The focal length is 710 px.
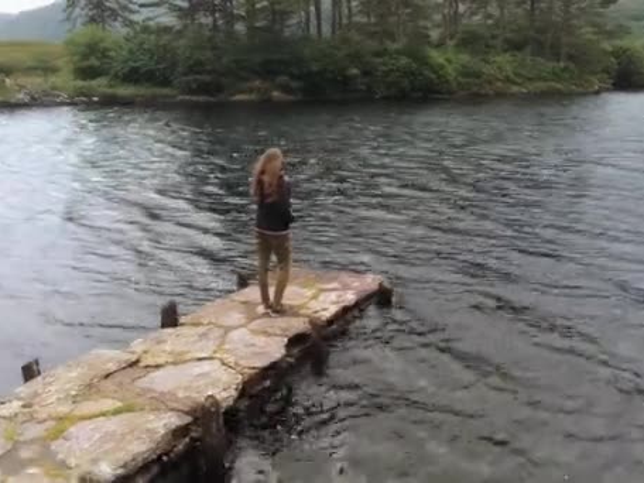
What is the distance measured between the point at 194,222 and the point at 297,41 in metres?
57.9

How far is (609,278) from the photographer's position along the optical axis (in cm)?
1873

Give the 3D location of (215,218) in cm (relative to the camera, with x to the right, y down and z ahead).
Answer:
(-393, -86, 2639)

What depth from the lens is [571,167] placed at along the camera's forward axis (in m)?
34.8

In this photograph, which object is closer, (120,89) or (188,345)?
(188,345)

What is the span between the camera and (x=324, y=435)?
466 inches

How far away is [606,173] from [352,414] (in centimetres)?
2522

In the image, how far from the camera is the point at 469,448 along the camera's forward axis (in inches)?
448

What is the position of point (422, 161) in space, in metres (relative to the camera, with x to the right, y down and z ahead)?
(5.22, -4.13, 36.77)

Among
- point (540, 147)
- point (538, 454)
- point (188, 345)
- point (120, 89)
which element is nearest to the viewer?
point (538, 454)

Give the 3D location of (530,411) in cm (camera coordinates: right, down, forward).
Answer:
(366, 299, 1244)

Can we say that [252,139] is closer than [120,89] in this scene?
Yes

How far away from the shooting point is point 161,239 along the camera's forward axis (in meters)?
23.7

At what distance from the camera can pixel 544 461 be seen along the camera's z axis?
36.2ft

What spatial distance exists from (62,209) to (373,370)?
19.0m

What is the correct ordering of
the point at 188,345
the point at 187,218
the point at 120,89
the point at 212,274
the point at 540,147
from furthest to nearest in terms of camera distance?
the point at 120,89, the point at 540,147, the point at 187,218, the point at 212,274, the point at 188,345

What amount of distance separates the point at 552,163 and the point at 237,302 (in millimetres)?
24591

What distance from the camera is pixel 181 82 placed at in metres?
74.1

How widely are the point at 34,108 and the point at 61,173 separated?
36.2 meters

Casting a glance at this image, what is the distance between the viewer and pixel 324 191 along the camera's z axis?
30724mm

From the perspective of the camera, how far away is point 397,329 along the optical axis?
16.0 metres

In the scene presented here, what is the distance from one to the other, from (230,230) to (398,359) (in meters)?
11.5

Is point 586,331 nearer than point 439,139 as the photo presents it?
Yes
